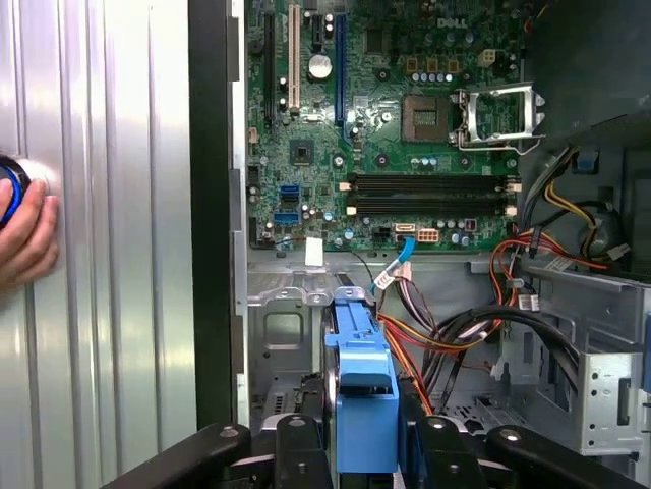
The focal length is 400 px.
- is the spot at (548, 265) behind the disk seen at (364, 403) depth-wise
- Yes
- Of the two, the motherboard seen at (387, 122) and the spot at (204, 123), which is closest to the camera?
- The spot at (204, 123)
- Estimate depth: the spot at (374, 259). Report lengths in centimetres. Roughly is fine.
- Around 36 cm
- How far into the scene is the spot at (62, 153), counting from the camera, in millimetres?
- Around 363 mm
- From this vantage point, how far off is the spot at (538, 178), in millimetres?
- Around 363 mm
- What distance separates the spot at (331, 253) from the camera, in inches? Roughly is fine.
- Around 14 in
